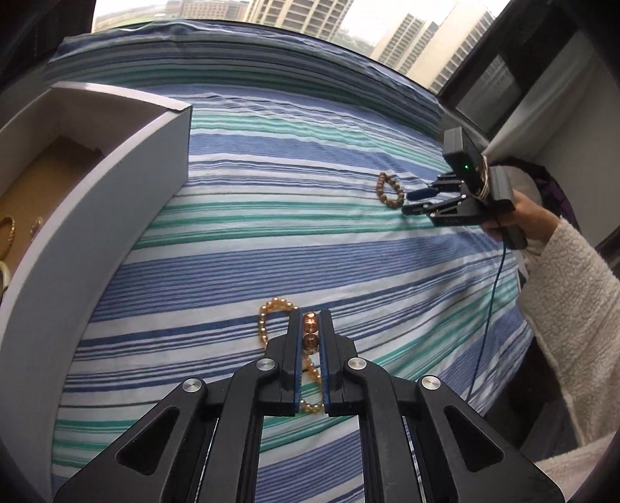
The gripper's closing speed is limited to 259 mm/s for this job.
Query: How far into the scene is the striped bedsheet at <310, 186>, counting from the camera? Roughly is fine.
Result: The depth is 0.32 metres.
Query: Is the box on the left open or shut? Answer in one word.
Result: Open
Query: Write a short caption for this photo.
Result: A gripper holds a beaded bracelet above a striped cloth while a person operates a second gripper nearby.
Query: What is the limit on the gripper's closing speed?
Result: The gripper's closing speed is limited to 259 mm/s.
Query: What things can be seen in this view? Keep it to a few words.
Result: Beaded bracelets, striped cloth, box, two grippers, person's arm, buildings outside
